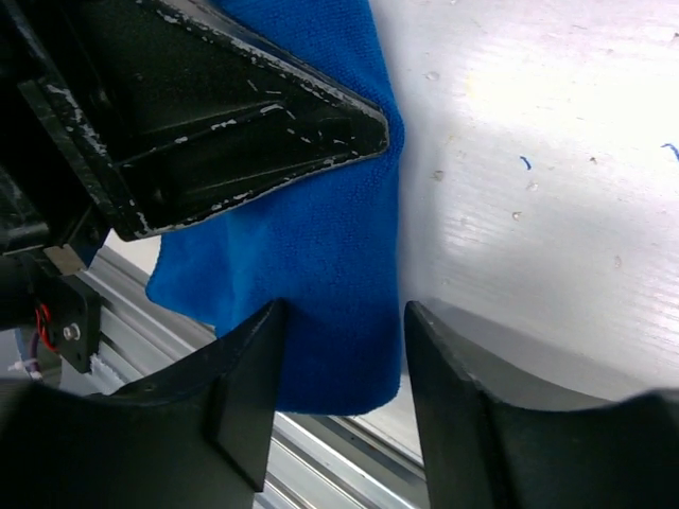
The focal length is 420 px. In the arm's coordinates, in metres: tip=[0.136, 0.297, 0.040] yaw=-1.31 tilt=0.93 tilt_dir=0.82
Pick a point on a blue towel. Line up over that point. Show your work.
Blue towel: at (312, 244)
Spot straight below the gripper: (344, 311)
Offset right in the picture ~ -0.008 m
Offset up in the picture ~ 0.024 m
Picture right, in the arm's axes = (cos(yaw), sin(yaw)) = (cos(-1.31), sin(-1.31)) = (0.258, -0.966)
Picture up, in the arm's axes = (-sin(yaw), cos(yaw)) = (0.966, 0.258)
Move = offset right * picture right + offset up * picture up = -0.008 * (0.258, -0.966) + 0.024 * (0.966, 0.258) = (0.021, 0.014) m
Target = tip + move = (0.136, 0.297) + (0.021, 0.014) = (0.157, 0.311) m
Length of the move = sqrt(0.021**2 + 0.014**2) = 0.025 m
Lined up before moving (within 0.02 m)? 0.025 >= 0.02, so no
